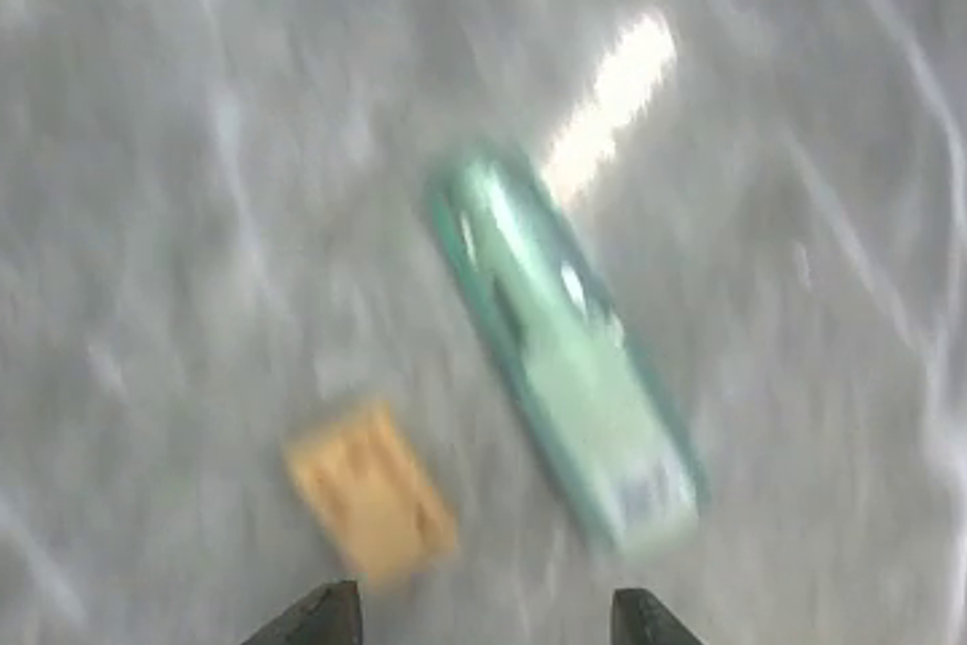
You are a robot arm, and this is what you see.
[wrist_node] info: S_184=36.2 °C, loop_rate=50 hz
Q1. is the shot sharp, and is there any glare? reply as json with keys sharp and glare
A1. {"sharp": false, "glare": true}

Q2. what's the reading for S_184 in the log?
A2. the log shows S_184 at 36.2 °c.

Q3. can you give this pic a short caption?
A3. two small items on a marbled grey surface

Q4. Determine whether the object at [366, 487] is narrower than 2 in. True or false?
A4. true

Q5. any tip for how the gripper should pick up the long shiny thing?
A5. grip gently across its narrow sides

